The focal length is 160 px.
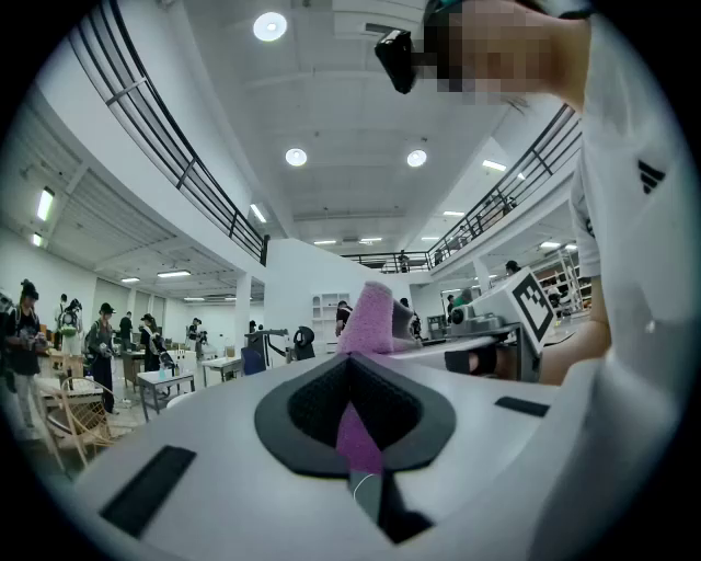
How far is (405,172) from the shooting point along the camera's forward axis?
13.874 feet

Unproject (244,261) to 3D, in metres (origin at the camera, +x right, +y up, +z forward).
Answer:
(-1.989, 0.314, 2.825)

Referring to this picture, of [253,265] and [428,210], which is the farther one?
[428,210]

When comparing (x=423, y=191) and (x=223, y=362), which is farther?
(x=423, y=191)

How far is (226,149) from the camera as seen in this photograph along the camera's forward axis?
7.247 ft

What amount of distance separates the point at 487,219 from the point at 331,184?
4459mm

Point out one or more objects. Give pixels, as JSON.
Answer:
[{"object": "cloth", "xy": [356, 433]}]

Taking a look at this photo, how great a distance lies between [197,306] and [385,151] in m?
8.025

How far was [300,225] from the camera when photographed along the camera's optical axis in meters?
6.571

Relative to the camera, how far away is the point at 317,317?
11.160 ft

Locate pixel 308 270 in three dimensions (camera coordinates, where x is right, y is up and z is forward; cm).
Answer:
(-96.5, 18.2, 379.6)

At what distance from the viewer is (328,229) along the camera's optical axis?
710.7 centimetres

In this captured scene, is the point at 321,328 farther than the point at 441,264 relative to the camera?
No

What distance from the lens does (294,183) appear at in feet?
14.609

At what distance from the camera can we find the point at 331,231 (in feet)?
23.872

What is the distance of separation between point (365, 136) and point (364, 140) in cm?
12.2

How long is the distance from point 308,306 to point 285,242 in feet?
5.873

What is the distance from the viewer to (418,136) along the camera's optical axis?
308.8 cm
